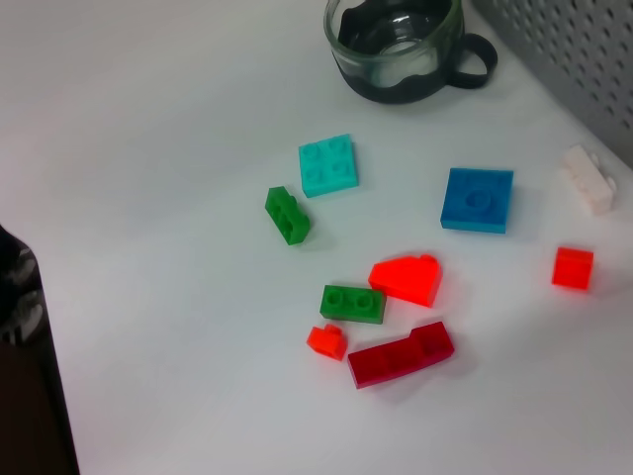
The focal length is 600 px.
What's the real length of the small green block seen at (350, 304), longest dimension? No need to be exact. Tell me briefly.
At full length, the small green block seen at (350, 304) measures close to 32 mm.
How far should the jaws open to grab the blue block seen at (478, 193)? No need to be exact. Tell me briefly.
Measured across, the blue block seen at (478, 193) comes to 32 mm.
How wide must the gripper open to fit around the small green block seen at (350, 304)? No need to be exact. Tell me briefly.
Width-wise, the small green block seen at (350, 304) comes in at 17 mm.
